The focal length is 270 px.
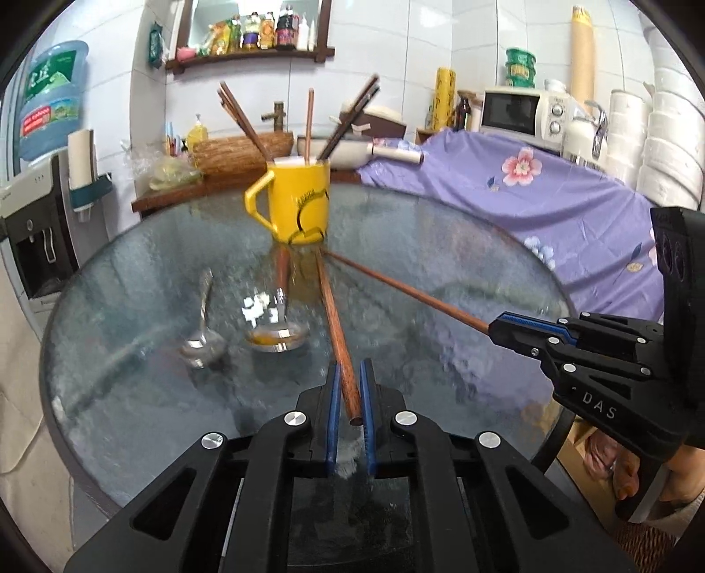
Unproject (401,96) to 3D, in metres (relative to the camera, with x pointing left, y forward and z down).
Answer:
(-0.258, 1.130, -1.063)

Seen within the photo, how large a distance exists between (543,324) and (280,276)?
0.765 feet

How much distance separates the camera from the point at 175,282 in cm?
25.9

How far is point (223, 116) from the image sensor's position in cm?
93.2

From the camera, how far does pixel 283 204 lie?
320 millimetres

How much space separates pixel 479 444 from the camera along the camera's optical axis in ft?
0.204

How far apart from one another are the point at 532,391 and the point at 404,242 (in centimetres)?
26.6

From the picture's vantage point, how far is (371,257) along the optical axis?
0.328m

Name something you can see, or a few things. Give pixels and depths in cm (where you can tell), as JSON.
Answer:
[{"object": "yellow mug", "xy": [299, 201], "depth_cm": 31.8}, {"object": "glass table", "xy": [440, 246]}]

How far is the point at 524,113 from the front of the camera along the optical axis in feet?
2.349

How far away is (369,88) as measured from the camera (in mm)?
219

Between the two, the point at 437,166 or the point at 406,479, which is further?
the point at 437,166

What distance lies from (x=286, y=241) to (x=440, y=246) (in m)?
0.217

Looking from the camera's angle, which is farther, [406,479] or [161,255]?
[161,255]

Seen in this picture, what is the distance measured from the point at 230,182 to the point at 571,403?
0.909 meters

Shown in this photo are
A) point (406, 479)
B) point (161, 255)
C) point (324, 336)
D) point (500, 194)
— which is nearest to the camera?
point (406, 479)

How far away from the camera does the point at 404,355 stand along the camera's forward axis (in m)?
0.197

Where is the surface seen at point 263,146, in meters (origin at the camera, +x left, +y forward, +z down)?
(0.116, 0.298, -0.195)
